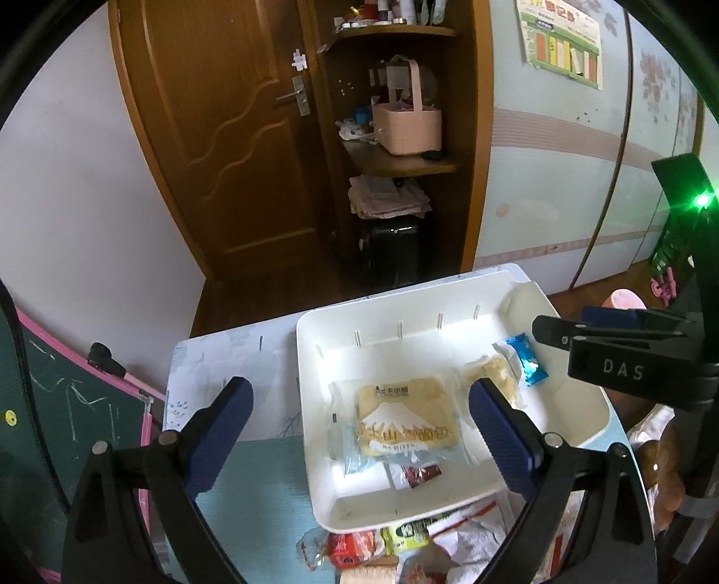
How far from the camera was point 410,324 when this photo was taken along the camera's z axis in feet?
1.189

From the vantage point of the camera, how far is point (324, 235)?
4.718 feet

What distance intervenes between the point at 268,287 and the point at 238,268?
240 millimetres

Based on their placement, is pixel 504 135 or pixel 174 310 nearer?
pixel 504 135

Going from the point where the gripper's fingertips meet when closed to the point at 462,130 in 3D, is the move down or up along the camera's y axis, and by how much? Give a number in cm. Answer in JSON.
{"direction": "up", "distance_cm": 50.3}

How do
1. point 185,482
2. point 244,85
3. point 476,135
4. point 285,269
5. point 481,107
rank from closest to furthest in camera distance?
point 185,482 → point 481,107 → point 476,135 → point 244,85 → point 285,269

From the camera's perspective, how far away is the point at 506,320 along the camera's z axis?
36.8 centimetres

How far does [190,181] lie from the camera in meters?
1.050

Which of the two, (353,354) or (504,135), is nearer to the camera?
(353,354)

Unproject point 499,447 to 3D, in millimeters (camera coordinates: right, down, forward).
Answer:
(49, 49, 77)

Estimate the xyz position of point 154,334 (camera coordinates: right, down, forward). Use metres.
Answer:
(-0.841, 0.120, 0.913)

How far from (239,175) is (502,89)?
1.118 m

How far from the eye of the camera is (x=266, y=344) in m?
0.401

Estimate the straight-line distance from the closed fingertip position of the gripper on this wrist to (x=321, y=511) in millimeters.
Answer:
154

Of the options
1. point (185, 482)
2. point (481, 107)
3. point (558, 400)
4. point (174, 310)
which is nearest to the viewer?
point (185, 482)

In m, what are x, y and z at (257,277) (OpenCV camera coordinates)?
(-0.571, -0.156, 1.495)

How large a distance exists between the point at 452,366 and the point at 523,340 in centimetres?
10.7

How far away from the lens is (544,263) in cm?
98.2

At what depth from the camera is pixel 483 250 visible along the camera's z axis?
0.874 metres

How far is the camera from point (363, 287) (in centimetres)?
135.3

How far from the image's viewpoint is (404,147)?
0.720 meters

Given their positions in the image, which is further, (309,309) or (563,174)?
(309,309)

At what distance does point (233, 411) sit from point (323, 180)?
1.292m

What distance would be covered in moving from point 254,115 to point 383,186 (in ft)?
2.129

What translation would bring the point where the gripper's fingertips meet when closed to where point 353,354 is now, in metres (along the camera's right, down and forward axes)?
(-0.006, 0.032, 0.240)

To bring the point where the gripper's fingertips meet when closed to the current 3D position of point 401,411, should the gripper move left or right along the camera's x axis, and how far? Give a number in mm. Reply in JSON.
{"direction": "right", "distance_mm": 48}

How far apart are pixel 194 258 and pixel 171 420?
128.5cm
